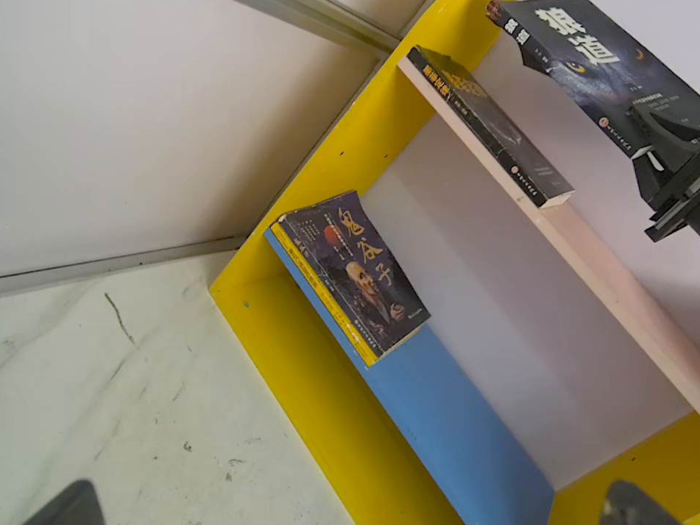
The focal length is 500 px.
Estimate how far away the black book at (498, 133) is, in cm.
50.7
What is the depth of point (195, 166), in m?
0.64
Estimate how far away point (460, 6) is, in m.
0.54
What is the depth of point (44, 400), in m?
0.48
